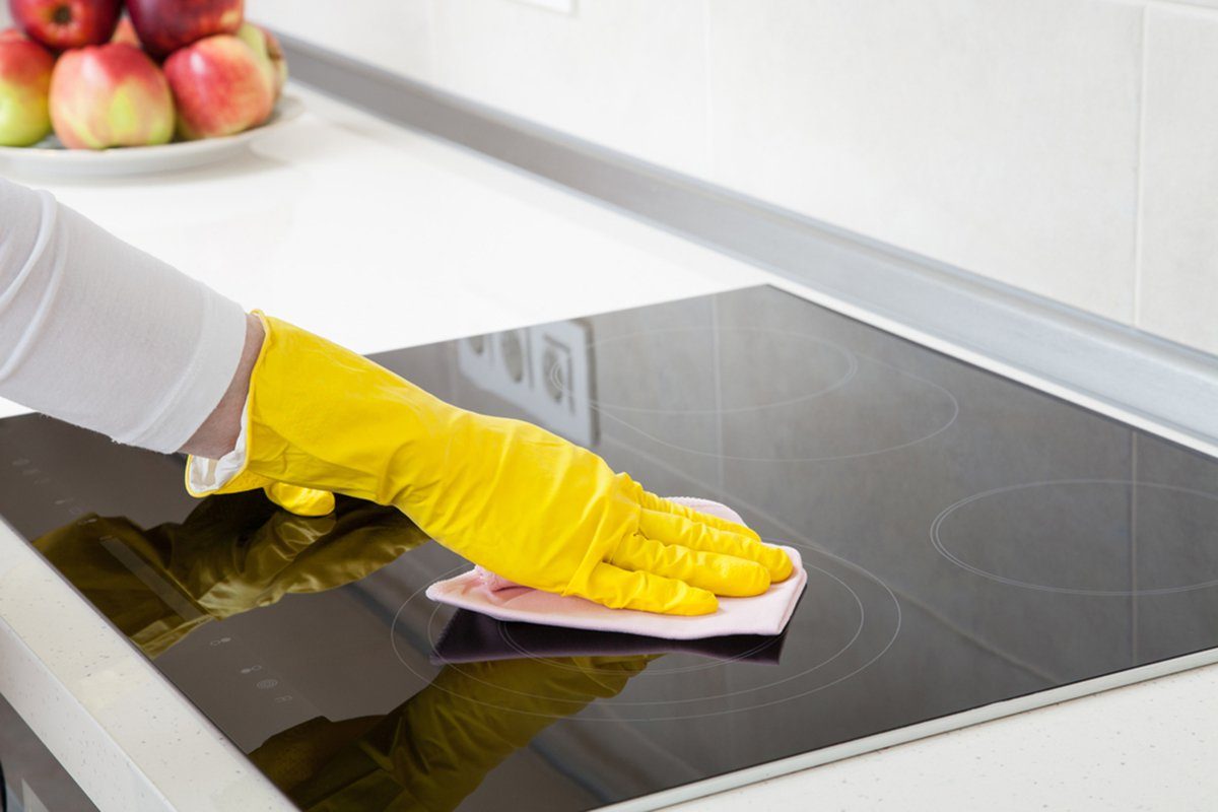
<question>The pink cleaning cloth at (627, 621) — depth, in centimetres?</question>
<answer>Roughly 95.3 centimetres.</answer>
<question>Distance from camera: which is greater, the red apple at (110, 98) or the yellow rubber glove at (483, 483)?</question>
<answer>The red apple is farther.</answer>
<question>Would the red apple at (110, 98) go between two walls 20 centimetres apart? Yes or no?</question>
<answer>Yes.</answer>
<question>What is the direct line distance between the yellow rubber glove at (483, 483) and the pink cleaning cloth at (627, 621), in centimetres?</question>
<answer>Straight line: 9.0 centimetres.</answer>
